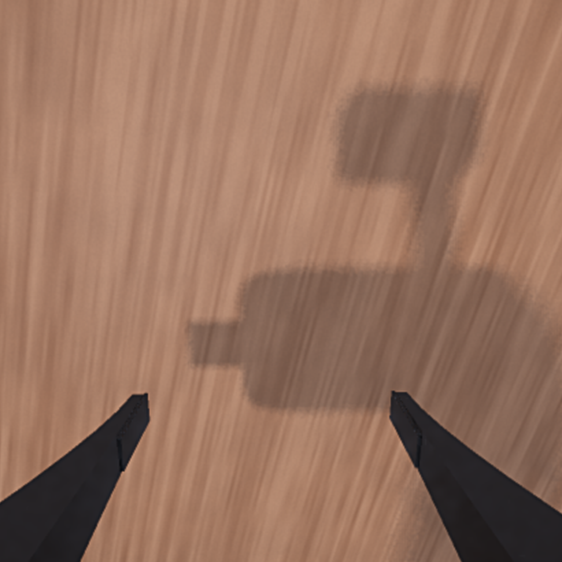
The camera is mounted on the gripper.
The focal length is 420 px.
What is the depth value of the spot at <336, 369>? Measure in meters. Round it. Around 0.20m.
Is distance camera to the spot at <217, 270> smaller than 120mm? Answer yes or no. No.
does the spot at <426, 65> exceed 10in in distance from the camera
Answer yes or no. No.
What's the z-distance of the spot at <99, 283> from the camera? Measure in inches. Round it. Around 7in.
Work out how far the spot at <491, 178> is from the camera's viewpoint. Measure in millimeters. Around 178mm.
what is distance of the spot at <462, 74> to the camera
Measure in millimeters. Around 168mm.
